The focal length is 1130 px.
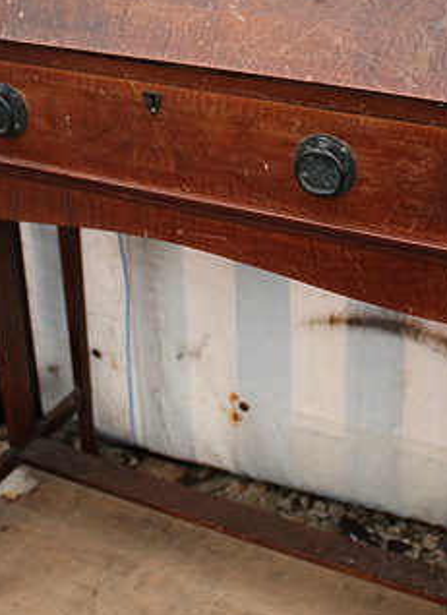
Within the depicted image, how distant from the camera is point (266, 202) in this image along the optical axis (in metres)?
1.48

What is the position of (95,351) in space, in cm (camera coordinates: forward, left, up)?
(268, 30, -10)

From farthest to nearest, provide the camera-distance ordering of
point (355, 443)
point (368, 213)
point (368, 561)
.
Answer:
point (355, 443)
point (368, 561)
point (368, 213)

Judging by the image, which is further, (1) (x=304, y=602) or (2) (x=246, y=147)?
(1) (x=304, y=602)

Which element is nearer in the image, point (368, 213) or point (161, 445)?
point (368, 213)

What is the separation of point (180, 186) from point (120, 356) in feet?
3.79

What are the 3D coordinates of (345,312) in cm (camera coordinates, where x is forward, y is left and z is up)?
(230, -25, -1)

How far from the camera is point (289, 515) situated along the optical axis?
99.2 inches

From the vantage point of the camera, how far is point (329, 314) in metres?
2.32

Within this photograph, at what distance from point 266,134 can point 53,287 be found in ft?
4.32

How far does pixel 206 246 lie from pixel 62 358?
1238mm

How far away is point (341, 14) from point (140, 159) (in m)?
0.36

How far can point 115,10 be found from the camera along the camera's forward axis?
150 centimetres

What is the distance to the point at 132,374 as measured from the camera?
2654 mm

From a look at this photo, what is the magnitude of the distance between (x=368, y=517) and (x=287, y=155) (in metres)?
1.26

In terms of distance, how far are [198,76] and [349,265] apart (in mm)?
315

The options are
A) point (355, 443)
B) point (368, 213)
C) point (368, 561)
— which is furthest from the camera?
point (355, 443)

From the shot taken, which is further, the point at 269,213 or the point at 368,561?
the point at 368,561

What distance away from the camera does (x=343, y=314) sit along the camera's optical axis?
7.56ft

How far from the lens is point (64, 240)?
7.87ft

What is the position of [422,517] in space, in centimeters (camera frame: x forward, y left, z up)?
(245, -43, -45)

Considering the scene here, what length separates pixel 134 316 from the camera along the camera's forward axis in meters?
2.57

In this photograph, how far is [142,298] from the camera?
2.54 m
